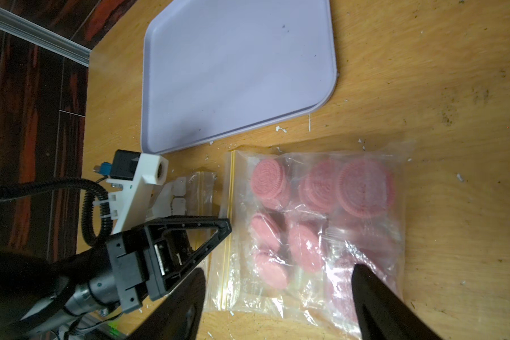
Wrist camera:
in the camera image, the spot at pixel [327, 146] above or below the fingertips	above
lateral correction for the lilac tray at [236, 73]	left
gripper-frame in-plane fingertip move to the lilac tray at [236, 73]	left 5.9 centimetres, then up 8.0 centimetres
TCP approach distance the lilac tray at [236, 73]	23.8 centimetres
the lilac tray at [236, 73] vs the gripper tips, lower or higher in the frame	higher
